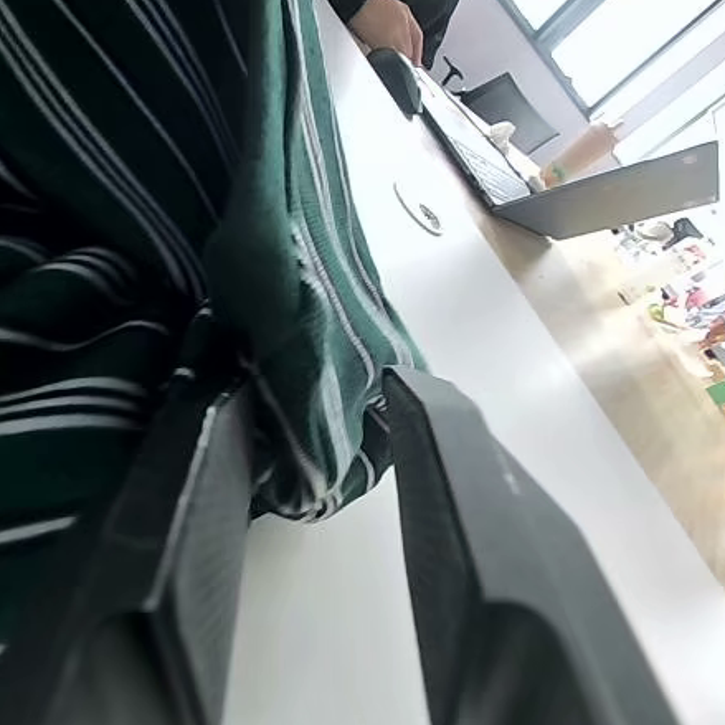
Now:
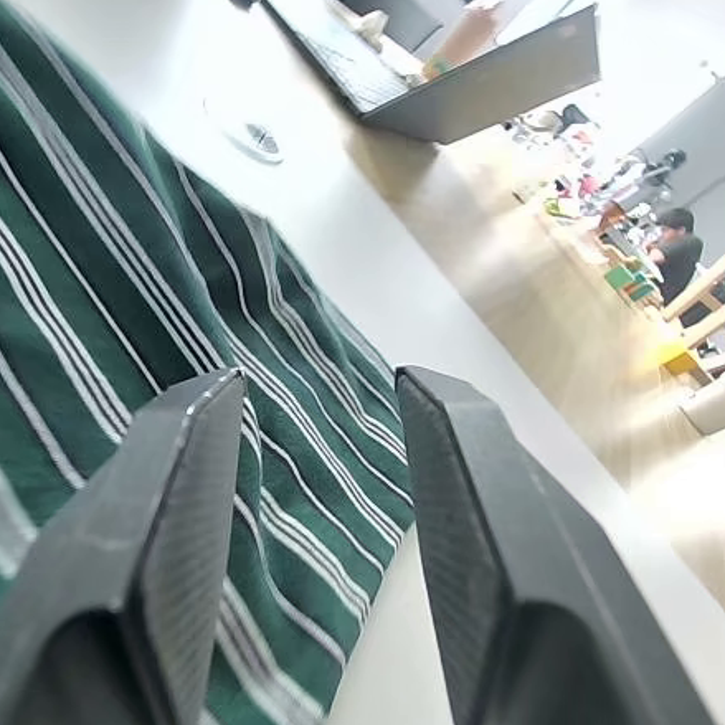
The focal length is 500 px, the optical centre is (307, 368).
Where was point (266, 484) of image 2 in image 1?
hidden
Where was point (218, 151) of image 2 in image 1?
[402, 221]
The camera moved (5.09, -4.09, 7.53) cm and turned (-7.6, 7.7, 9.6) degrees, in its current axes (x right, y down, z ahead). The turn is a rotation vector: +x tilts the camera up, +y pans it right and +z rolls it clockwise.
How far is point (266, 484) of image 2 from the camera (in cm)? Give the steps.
Same point in image 1: hidden, so can't triangulate
Estimated depth: about 16.9 cm
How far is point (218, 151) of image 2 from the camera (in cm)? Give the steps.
Same point in image 1: (402, 221)
Lens distortion: small
With the camera's turn undone = (402, 221) rotated by (7.6, -7.7, -9.6) degrees = (305, 139)
Disparity in x = 305 - 218 = 87 px
Pixels from centre = 305 - 307 = -2 px
Depth = (focal length * move right - pixels from centre * move ahead) / disparity = (500 * 5.09 - (-2) * 7.53) / 87 = (2545 - (-15.06)) / 87 = 2560.06 / 87 = 29.4 cm
